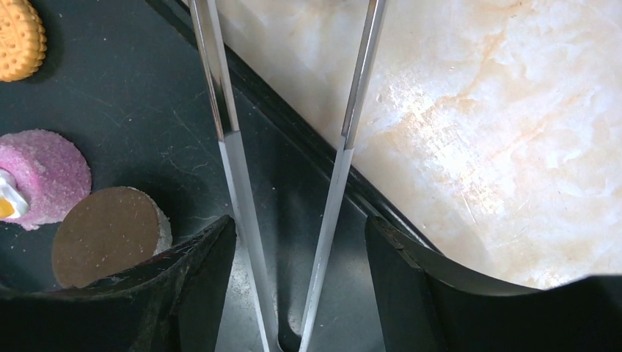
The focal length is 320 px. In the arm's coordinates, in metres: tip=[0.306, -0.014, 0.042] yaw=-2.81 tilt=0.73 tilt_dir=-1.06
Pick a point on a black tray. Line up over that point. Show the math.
Black tray: pixel (115, 94)
Going straight down, the gripper lands at: (311, 207)
Offset right in the image ~ -0.111 m
Offset up in the image ~ 0.061 m
Image right, in the arm's axes = (cos(yaw), sin(yaw)) = (cos(-2.81), sin(-2.81)) = (-0.946, -0.326)
Image up, in the arm's axes = (-sin(yaw), cos(yaw)) = (0.326, -0.946)
Move = offset right * image right + offset up * image up = -0.111 * (-0.946, -0.326) + 0.061 * (0.326, -0.946) = (0.125, -0.022) m
New position = tip + move = (0.306, -0.014) + (0.125, -0.022) = (0.431, -0.036) m
Length of the move = sqrt(0.125**2 + (-0.022)**2) = 0.127 m
Lined up before the move (within 0.02 m)? 0.127 >= 0.02, so no
